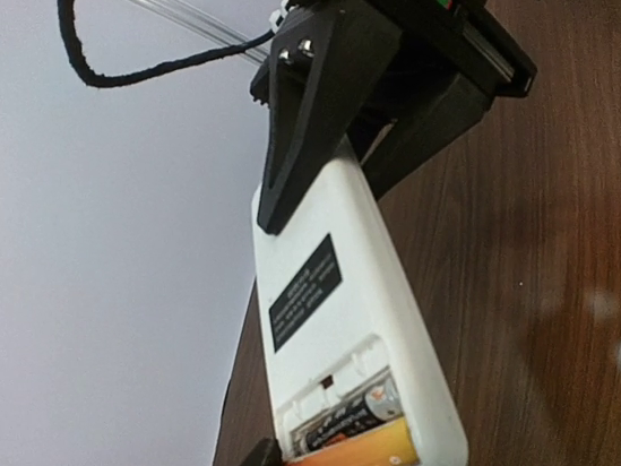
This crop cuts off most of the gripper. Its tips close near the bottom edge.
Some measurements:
Up or down relative to the camera picture to get the arm pointing at the dark battery @ (370,407)?
A: down
B: up
=> B
I need to know whether the orange battery @ (380,451) is less than 4 centimeters from the hand's fingertips.
A: Yes
B: No
=> A
